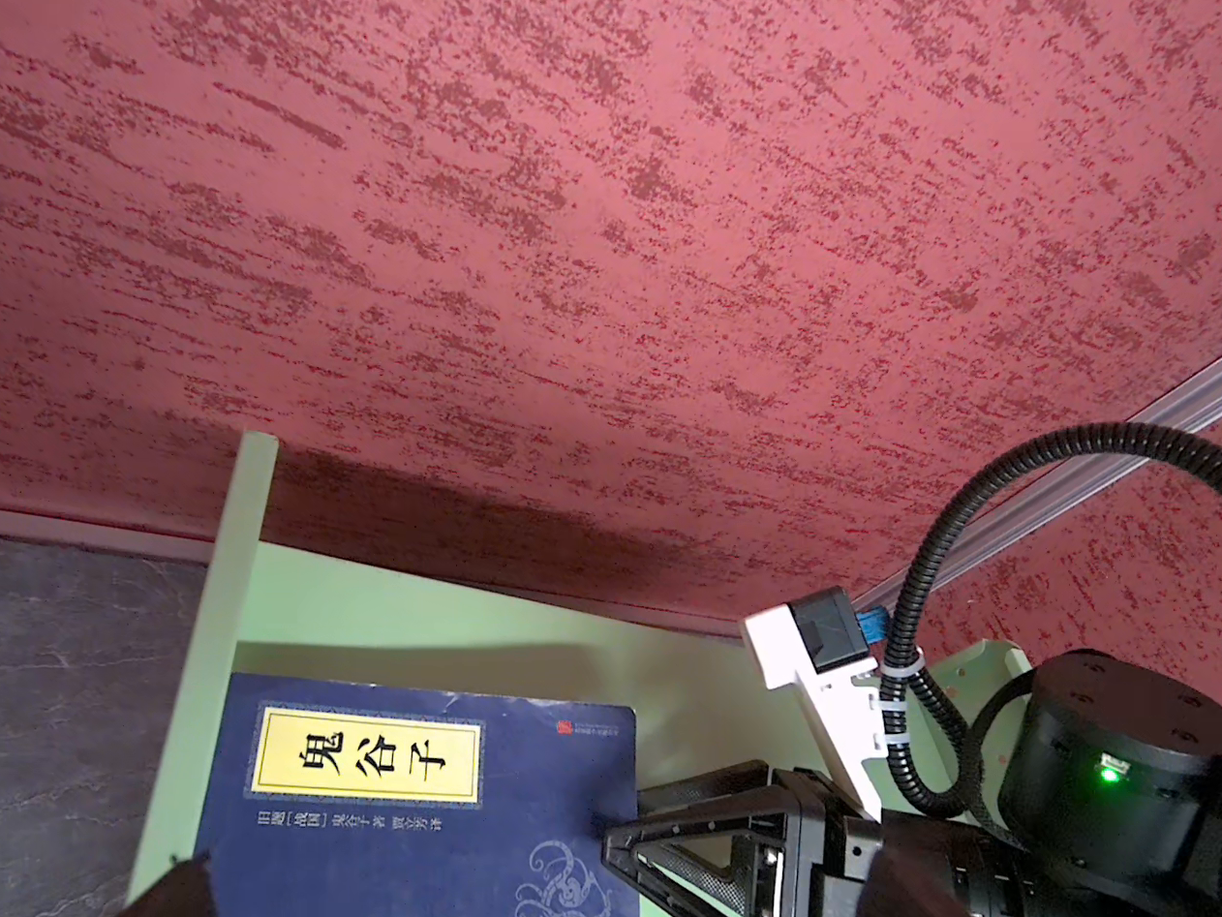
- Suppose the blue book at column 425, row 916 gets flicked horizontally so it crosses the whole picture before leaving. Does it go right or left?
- right
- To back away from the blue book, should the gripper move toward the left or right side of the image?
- right
